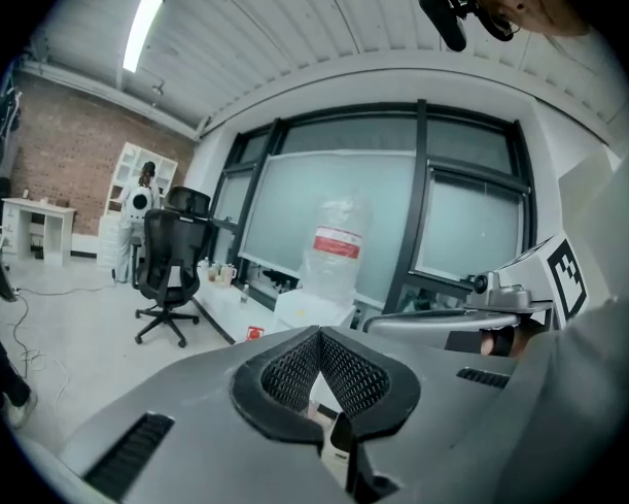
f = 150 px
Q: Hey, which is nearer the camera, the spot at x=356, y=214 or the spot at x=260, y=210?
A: The spot at x=356, y=214
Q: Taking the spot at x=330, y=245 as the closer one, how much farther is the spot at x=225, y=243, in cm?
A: About 149.4cm
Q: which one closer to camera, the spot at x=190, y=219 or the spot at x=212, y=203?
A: The spot at x=190, y=219
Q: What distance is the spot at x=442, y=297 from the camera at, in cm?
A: About 86.5cm
